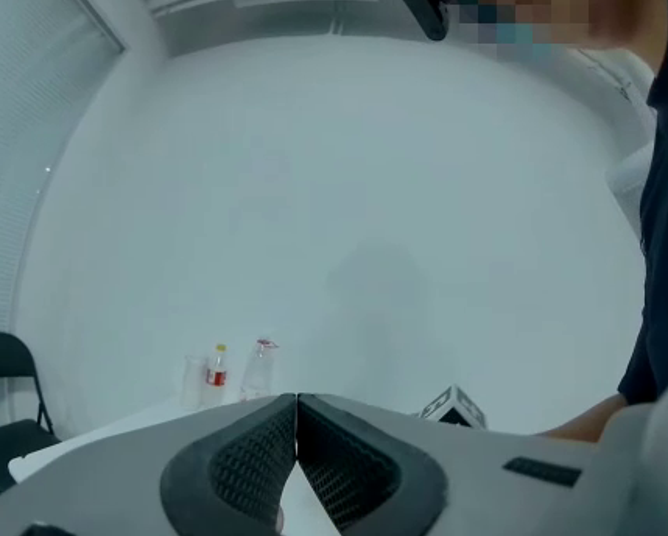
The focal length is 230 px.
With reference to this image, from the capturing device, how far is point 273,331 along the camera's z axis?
705 mm

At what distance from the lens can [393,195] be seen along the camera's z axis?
817 mm

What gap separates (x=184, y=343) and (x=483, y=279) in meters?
1.043

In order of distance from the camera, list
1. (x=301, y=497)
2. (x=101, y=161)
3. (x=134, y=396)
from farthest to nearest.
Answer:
(x=101, y=161)
(x=134, y=396)
(x=301, y=497)

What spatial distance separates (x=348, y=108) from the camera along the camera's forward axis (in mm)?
915

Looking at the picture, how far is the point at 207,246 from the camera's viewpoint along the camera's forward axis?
30.07 inches

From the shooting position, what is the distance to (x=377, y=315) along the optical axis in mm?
723

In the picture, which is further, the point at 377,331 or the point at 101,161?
the point at 101,161

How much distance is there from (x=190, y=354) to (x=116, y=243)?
24.55 inches

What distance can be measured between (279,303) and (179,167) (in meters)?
0.753

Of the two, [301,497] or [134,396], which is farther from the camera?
[134,396]

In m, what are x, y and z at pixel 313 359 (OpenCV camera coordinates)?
(-0.057, 0.280, 0.689)

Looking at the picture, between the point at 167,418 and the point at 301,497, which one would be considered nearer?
the point at 301,497

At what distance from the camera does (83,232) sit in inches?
30.16

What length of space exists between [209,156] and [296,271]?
0.642m

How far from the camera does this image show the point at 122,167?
858 mm

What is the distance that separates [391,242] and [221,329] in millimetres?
631

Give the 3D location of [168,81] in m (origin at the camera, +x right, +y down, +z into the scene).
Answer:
(-0.960, -1.184, 1.017)

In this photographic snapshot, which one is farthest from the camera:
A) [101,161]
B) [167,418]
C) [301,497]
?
[101,161]

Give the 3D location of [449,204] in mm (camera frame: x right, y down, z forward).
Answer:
(415, -225, 813)

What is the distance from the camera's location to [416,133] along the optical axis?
2.903ft

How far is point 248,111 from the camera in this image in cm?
91.8

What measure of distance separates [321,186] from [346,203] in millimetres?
112
